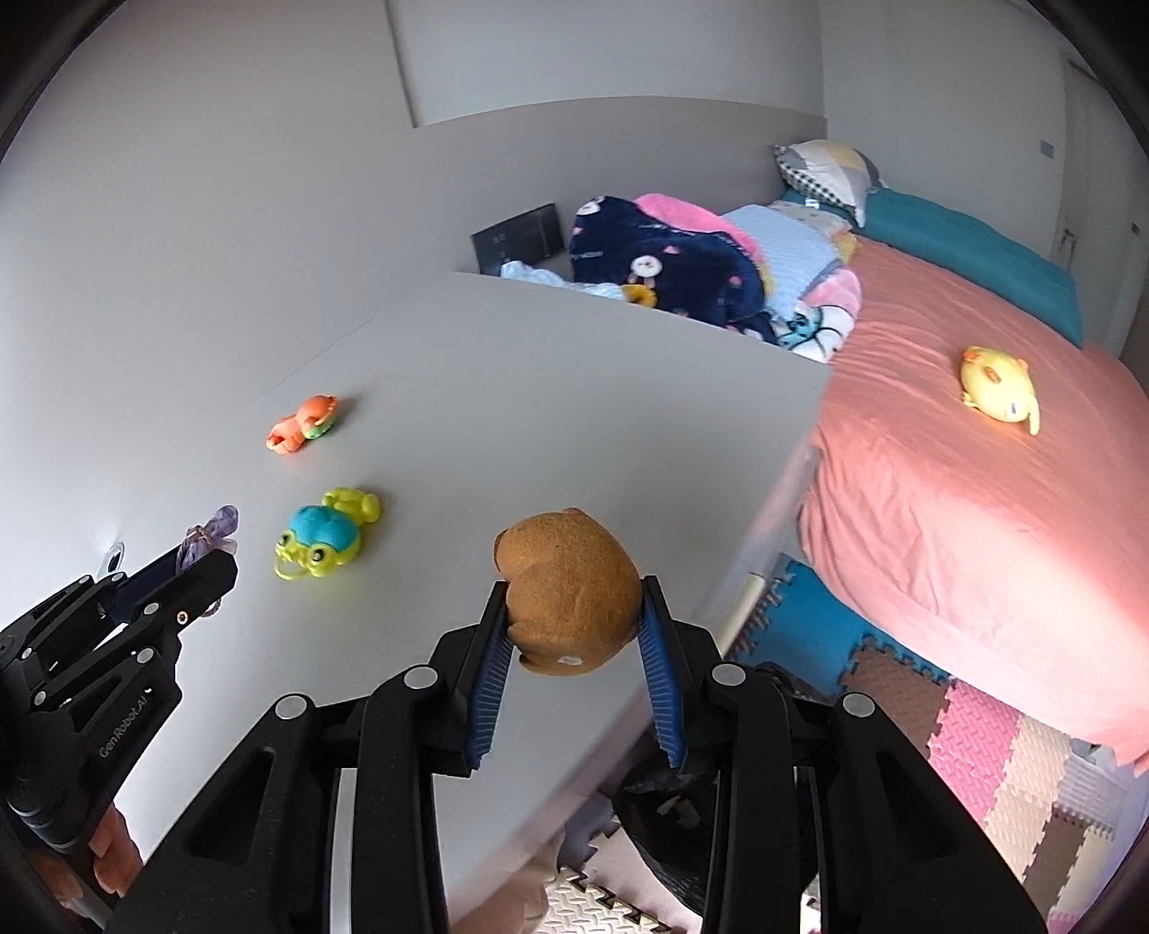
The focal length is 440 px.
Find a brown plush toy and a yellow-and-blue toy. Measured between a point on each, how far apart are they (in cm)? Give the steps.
Brown plush toy: pixel (576, 591), depth ≈ 9.9 cm
Yellow-and-blue toy: pixel (321, 537), depth ≈ 22.6 cm
Offset across the image ≈ 14.8 cm
Depth offset = 22.6 − 9.9 = 12.7 cm
Straight-line distance = √(offset across the image² + depth offset²) = √(14.8² + 12.7²) = 19.5 cm
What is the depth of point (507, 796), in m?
0.152
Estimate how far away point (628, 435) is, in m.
0.281
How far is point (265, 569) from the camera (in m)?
0.246
